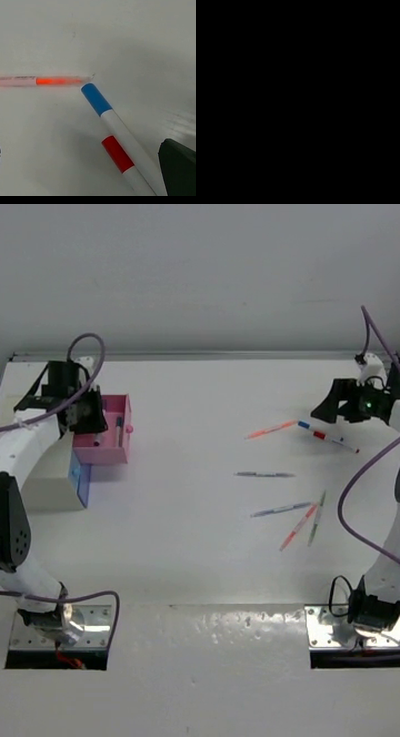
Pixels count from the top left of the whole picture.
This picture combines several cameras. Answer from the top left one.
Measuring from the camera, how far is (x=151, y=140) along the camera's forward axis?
209mm

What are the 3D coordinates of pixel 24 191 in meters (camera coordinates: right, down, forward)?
(-0.071, 0.089, 0.249)

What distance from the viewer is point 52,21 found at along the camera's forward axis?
25.9cm

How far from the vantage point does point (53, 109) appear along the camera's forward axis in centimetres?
24.7

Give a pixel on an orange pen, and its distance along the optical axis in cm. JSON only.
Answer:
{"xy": [26, 82], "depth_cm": 25.9}

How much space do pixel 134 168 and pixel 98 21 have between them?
13.0cm

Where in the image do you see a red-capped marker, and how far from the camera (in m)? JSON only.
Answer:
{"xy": [133, 175], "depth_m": 0.207}

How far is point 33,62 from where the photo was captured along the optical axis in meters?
0.262

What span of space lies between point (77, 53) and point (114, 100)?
0.188 ft

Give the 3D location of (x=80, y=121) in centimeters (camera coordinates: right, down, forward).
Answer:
(-1.5, 2.1, 23.5)

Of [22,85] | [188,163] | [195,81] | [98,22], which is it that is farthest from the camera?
[22,85]

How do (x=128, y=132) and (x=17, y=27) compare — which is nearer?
(x=128, y=132)

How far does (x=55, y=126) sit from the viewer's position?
24.4 centimetres

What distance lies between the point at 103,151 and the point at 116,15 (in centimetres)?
11.8

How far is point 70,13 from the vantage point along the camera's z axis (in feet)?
0.826

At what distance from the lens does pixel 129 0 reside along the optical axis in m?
0.230

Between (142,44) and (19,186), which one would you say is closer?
(142,44)

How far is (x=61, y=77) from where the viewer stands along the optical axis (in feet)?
0.810

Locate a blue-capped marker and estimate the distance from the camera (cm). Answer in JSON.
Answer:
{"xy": [114, 123], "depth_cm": 21.8}

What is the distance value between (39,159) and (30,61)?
97 millimetres
